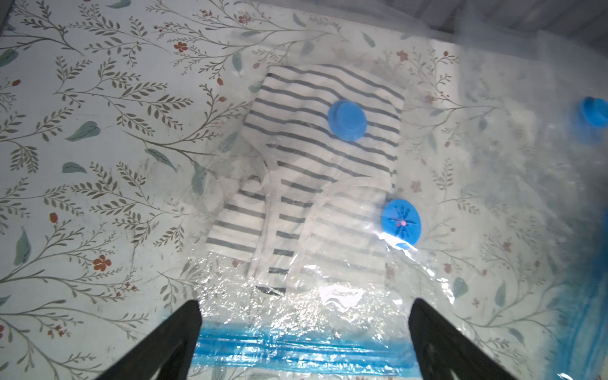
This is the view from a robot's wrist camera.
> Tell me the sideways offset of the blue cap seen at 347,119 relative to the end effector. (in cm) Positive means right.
5.6
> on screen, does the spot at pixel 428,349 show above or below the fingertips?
below
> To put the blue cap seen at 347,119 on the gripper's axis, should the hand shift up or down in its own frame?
up
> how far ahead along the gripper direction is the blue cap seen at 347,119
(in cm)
22.1
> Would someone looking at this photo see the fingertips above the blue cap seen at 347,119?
no
